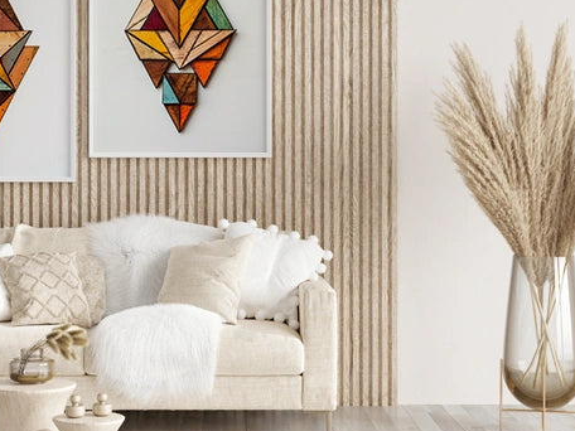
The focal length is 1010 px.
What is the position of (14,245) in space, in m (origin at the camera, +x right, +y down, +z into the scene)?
(-1.26, 0.14, 4.60)

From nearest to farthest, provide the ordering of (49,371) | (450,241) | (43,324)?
(49,371) → (43,324) → (450,241)

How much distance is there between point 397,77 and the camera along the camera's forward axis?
4.95 meters

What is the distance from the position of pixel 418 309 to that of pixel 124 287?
1450 millimetres

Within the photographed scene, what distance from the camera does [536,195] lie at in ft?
14.5

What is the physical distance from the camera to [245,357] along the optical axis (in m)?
4.09

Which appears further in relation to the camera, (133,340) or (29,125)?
(29,125)

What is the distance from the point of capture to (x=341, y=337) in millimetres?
4958

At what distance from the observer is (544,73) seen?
4.94 m

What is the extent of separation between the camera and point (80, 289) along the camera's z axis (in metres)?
4.37

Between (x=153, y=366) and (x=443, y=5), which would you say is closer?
(x=153, y=366)

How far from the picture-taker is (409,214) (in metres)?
4.98

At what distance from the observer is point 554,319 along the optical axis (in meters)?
4.40

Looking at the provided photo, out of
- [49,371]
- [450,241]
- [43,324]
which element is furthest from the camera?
[450,241]

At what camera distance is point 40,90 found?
4839 mm

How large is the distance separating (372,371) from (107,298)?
1346 millimetres

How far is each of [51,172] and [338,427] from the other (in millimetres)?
1820

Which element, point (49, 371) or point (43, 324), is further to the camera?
point (43, 324)

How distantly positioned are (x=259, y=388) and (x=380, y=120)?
1531mm

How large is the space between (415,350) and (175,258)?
132cm

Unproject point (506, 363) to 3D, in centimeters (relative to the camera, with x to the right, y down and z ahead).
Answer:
(96, 65, 453)

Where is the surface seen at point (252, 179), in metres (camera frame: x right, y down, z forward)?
(-0.17, -0.18, 4.92)

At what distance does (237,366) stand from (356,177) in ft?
4.21
